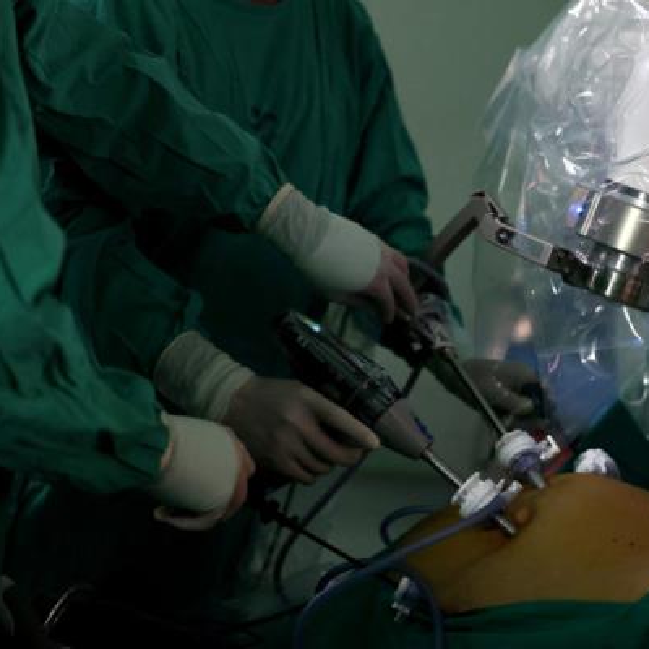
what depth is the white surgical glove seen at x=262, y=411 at About 1399 mm.
